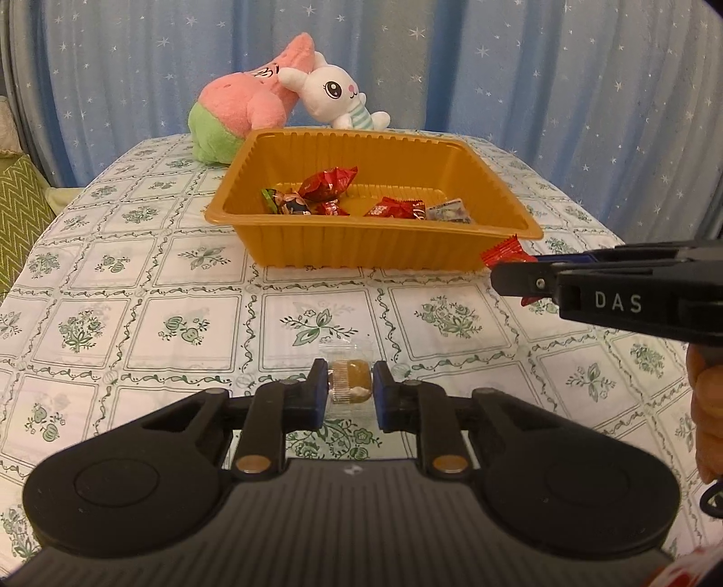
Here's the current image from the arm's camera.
What is the distance between the camera and point x=218, y=267 (inches)?

~11 inches.

For this image, determine the depth of the caramel seen at x=349, y=384. [inches]

~6 inches.

So how far away from us is the orange tray seen at x=362, y=253 in this picture (inches)?

~11 inches.

which one is more distant point x=230, y=107 or point x=597, y=170

Point x=597, y=170.

how far is the orange tray seen at x=362, y=253 from the caramel seen at x=349, y=384 in real life
[inches]

~6 inches.

